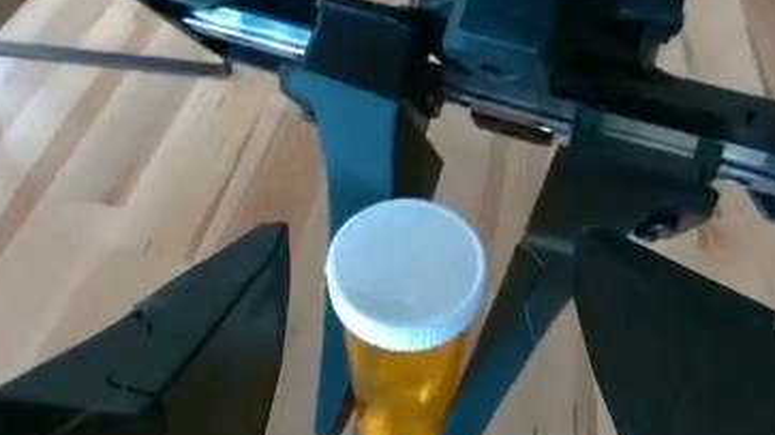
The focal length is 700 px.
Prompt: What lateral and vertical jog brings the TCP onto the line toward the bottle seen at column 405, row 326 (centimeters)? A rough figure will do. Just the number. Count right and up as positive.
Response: -1, -1

